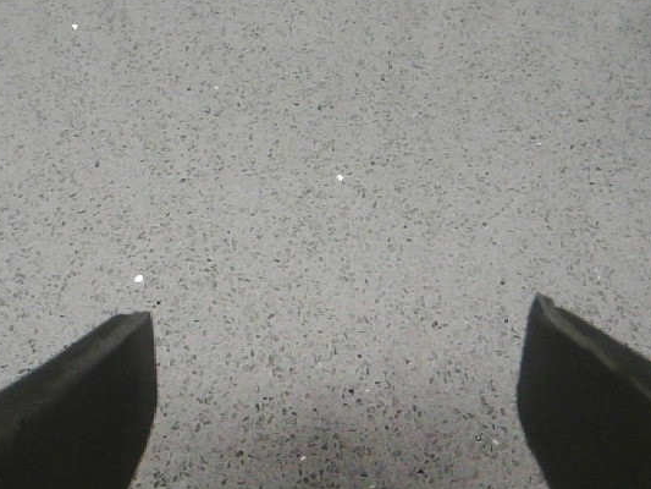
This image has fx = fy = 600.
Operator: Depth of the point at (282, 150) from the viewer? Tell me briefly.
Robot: I'd say 332 mm.
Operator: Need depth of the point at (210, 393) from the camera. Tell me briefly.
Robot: Maybe 271 mm.
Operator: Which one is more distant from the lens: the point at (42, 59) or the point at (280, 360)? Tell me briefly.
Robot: the point at (42, 59)
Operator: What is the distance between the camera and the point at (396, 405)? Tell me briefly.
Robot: Around 267 mm.
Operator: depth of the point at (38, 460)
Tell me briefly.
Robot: Maybe 74 mm.
